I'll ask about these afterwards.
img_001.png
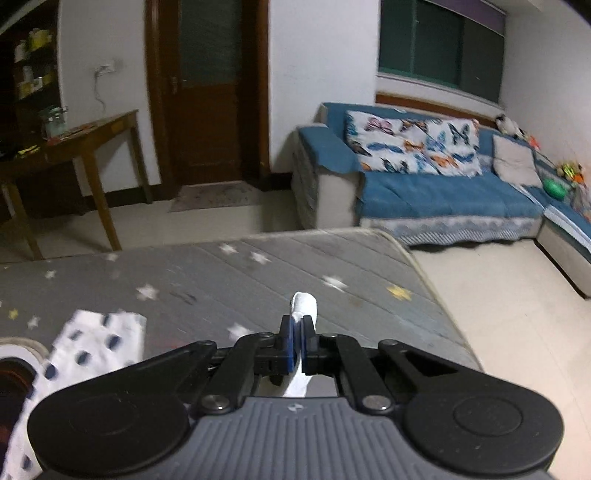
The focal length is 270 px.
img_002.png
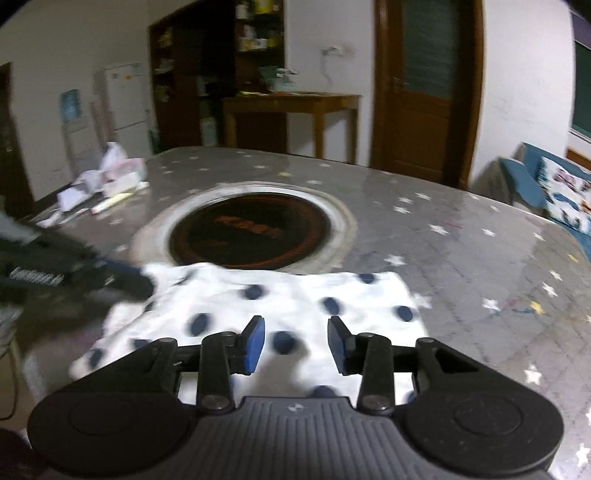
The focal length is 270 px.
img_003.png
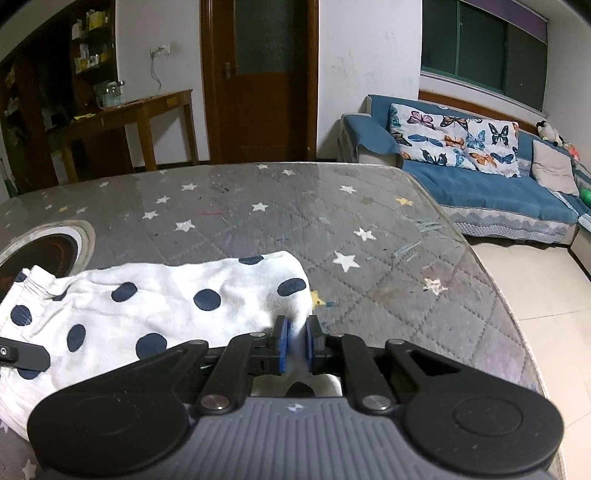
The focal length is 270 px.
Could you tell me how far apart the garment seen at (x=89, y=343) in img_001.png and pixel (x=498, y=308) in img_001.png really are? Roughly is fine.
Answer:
1.6 meters.
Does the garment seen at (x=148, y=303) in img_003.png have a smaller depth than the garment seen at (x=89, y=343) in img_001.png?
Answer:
Yes.
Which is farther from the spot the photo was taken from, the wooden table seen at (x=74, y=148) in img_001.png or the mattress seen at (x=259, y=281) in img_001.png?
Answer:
The wooden table.
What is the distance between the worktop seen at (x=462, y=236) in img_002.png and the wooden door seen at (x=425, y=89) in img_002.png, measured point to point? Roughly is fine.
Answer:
2.1 meters.
